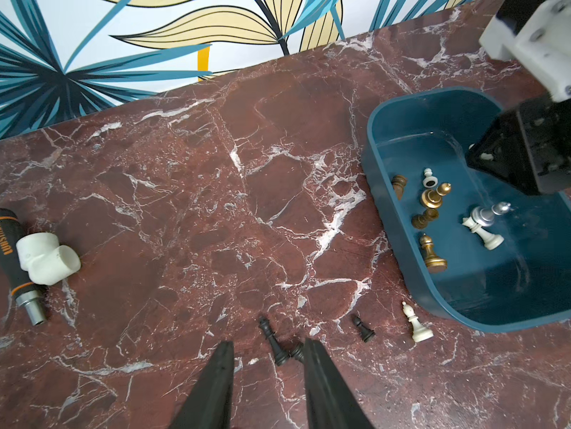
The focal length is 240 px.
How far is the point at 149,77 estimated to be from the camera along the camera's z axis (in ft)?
1.244

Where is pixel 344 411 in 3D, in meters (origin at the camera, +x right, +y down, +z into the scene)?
(0.015, 0.046, 0.062)

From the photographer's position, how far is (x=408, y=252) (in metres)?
0.252

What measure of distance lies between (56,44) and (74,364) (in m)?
0.381

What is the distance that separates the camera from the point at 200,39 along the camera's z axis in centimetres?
36.5

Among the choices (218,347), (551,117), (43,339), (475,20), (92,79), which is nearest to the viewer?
(218,347)

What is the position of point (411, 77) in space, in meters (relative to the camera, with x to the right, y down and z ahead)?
(0.203, -0.209, 0.404)

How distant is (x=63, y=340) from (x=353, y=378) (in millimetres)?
327

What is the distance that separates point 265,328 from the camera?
262 mm

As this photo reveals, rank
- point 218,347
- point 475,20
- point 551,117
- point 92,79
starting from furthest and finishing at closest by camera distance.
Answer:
point 475,20 > point 92,79 > point 551,117 > point 218,347

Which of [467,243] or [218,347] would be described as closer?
[218,347]

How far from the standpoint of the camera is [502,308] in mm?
270

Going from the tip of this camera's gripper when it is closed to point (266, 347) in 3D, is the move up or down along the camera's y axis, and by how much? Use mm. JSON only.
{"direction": "down", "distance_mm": 87}

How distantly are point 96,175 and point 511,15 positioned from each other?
48.0cm

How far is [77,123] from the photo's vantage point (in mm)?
360

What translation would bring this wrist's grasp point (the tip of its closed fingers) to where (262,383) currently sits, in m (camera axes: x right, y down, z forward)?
(-0.018, 0.117, 0.157)

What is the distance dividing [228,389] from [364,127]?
14.42 inches

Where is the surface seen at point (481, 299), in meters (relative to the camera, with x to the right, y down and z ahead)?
(0.216, 0.088, 0.285)

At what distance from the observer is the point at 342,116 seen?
14.74 inches

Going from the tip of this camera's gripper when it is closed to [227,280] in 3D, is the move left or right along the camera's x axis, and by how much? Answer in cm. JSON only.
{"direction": "left", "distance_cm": 6.4}

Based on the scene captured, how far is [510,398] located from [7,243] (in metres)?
0.574

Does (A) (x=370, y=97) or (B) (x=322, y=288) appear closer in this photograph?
(B) (x=322, y=288)

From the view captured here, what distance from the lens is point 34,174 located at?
12.93 inches

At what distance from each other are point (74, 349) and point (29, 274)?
3.74 inches

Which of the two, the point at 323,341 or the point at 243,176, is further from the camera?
the point at 243,176

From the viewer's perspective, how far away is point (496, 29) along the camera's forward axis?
0.211 meters

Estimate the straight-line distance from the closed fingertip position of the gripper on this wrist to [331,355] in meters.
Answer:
0.201
